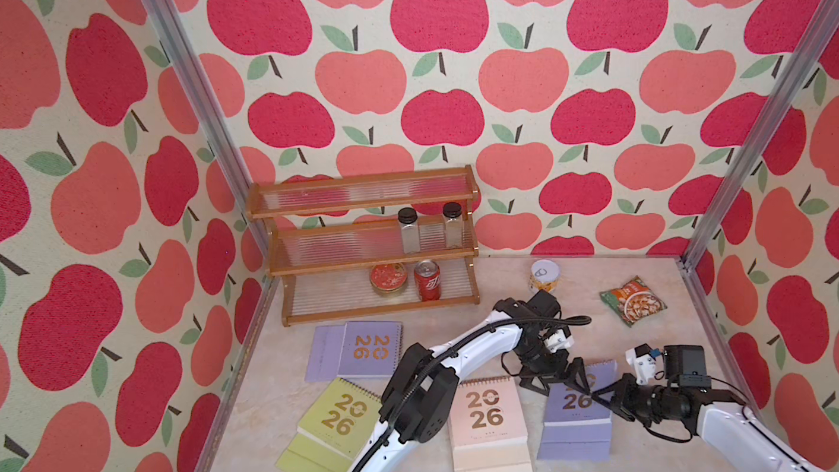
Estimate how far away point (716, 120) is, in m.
0.97
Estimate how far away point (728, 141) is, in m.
1.00
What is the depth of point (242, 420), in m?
0.93
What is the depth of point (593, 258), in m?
1.25
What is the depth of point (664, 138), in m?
1.00
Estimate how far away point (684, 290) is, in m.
1.16
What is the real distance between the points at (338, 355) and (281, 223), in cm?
41.5
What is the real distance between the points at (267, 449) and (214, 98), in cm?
74.1
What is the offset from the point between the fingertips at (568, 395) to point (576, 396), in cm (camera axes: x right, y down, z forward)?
1.1, -0.3, -2.5
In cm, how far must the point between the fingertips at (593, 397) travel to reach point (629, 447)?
13.3
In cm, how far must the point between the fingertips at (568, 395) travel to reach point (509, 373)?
16.6
